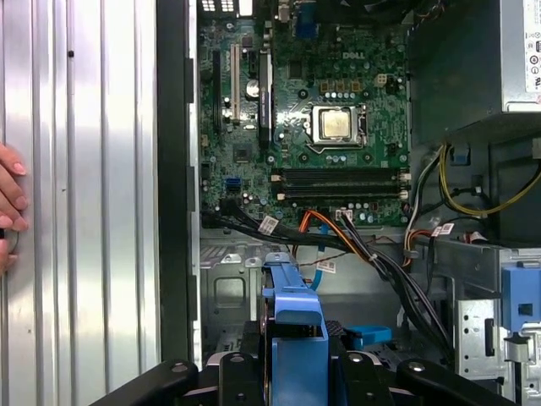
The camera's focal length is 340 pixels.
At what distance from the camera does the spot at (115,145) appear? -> 40.2 centimeters.
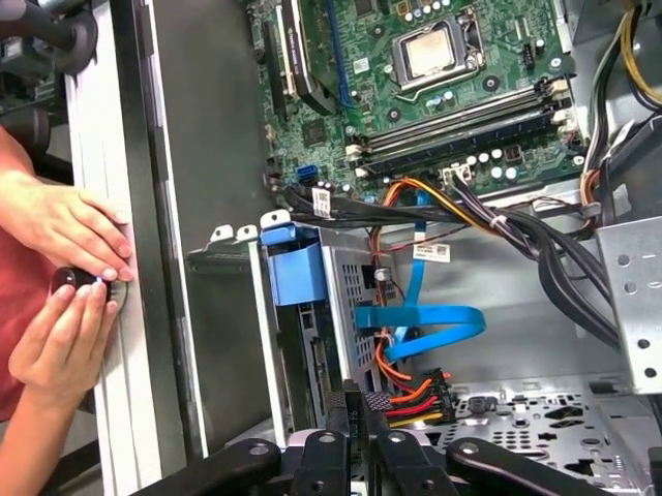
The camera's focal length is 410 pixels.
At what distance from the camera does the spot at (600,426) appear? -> 22.3 centimeters.
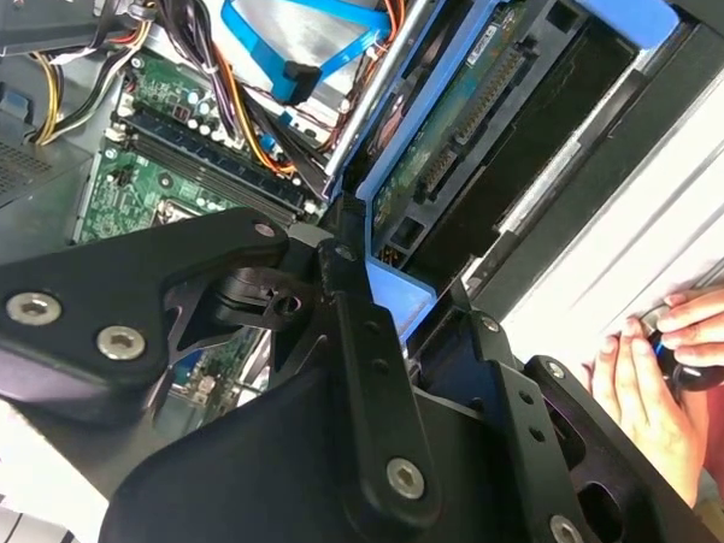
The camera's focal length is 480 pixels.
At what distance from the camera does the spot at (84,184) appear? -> 37.8 centimeters.
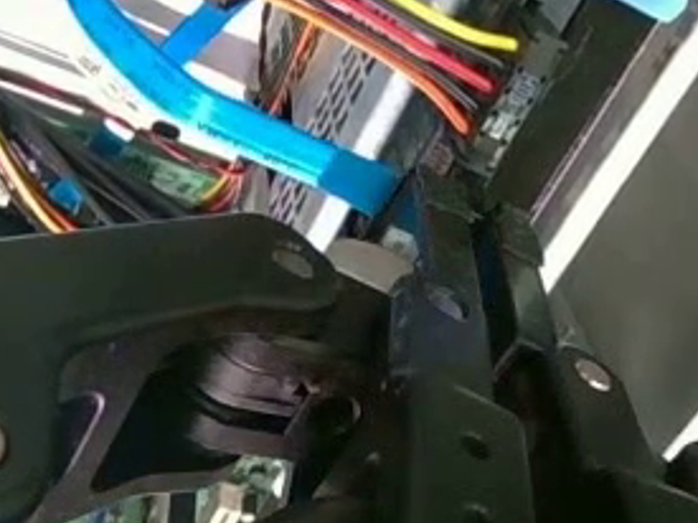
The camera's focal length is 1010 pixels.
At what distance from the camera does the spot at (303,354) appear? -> 11.3 centimeters.
